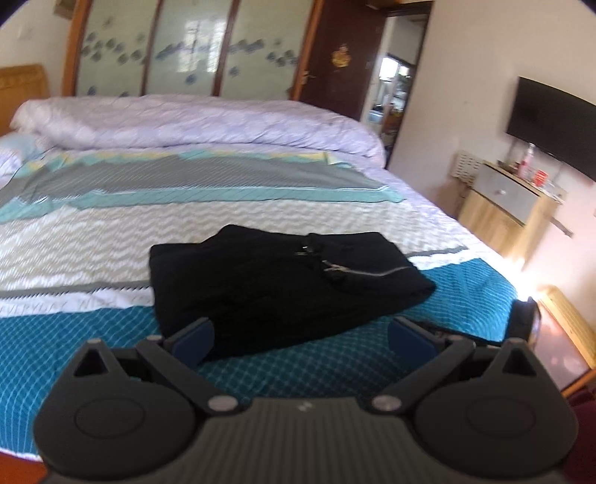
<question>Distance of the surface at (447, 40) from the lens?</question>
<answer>1472 millimetres</answer>
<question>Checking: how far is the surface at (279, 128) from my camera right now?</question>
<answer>1144 millimetres</answer>
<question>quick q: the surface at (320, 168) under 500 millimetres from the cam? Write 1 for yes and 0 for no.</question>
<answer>0</answer>
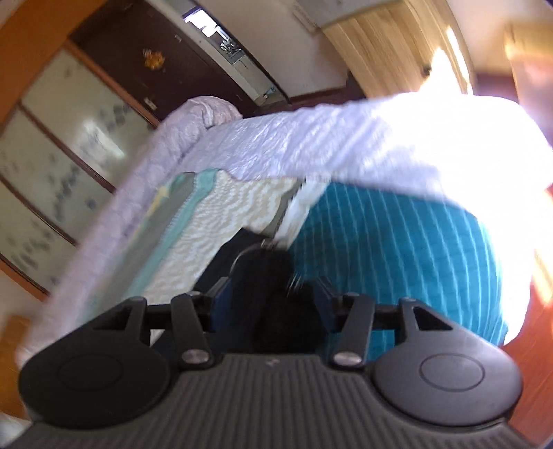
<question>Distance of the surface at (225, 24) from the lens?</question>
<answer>1474 millimetres</answer>
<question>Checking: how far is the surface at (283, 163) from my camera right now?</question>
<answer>339 millimetres</answer>
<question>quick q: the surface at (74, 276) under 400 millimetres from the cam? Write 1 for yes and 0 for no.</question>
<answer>0</answer>
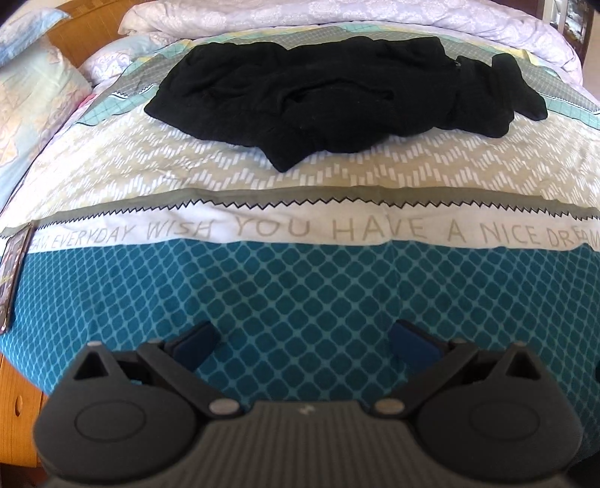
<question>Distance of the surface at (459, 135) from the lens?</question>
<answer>253 millimetres</answer>
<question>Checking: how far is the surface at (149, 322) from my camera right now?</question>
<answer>155 millimetres</answer>
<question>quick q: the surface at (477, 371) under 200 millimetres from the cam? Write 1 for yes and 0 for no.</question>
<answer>1</answer>
